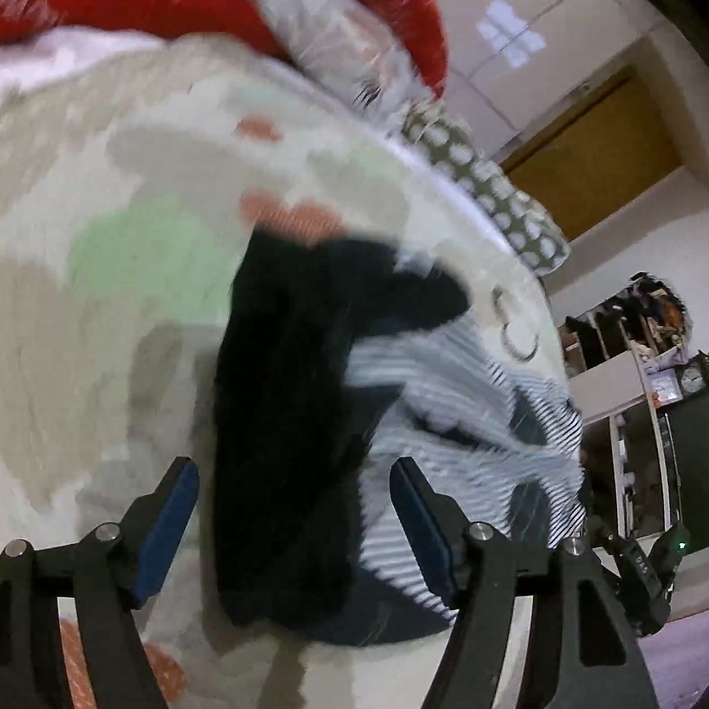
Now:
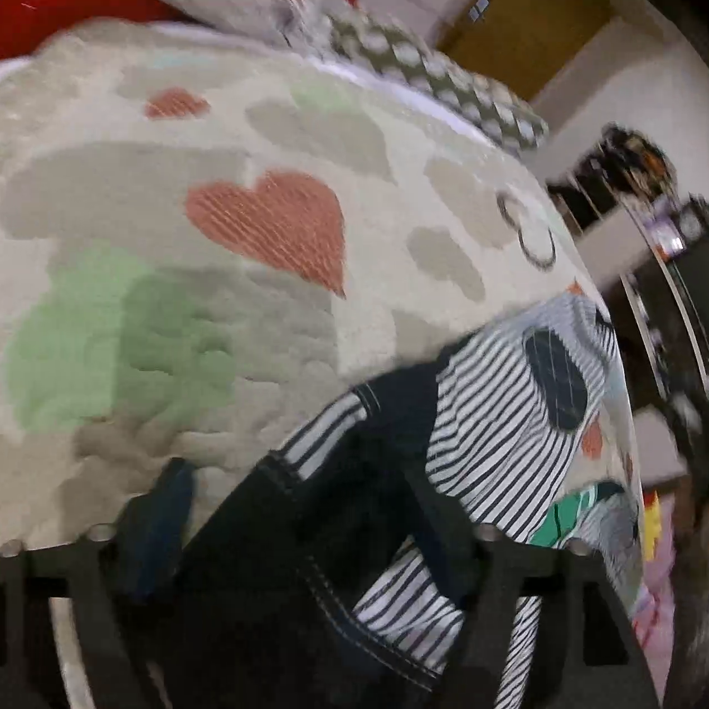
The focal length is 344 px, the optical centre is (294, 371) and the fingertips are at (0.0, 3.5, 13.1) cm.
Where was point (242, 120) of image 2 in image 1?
[303, 159]
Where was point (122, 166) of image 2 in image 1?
[205, 155]
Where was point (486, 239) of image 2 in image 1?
[471, 317]
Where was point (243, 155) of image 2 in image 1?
[294, 184]
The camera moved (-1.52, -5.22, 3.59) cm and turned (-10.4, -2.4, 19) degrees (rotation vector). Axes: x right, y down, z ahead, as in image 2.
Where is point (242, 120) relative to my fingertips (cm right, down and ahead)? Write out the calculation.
Same point in image 1: (303, 159)
Lens distortion: too large to triangulate
Estimated depth ≈ 19.3 cm
Right of the camera ≈ -3.6 cm
Down from the camera ≈ -17.7 cm
Offset = (right, down, depth) - fingertips = (-3.6, -17.7, 19.3) - (0.0, 3.5, 13.1) = (-3.6, -21.2, 6.2) cm
If I closed now, would that point be between the fingertips? no
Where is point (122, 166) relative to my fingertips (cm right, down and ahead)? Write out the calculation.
Same point in image 1: (205, 155)
Lens distortion: significant, but it mostly cancels in the depth
With the camera's turn undone = (205, 155) rotated by (10.4, 2.4, -19) degrees = (125, 108)
Shift in y = 108 - 166 = -58 px
Pixels from centre = 108 - 371 = -263 px
Depth = (focal length · move down - pixels from centre · move ahead) / shift = (344 · (-5.22) - (-263) · 3.59) / (-58) = (-1795.68 - (-944.17)) / (-58) = -851.51 / (-58) = 14.7 cm
Right of the camera ≈ -9.4 cm
Down from the camera ≈ -11.3 cm
Offset = (right, down, depth) - fingertips = (-9.4, -11.3, 14.7) - (0.0, 3.5, 13.1) = (-9.4, -14.8, 1.6) cm
If I closed now, would that point be between the fingertips? no
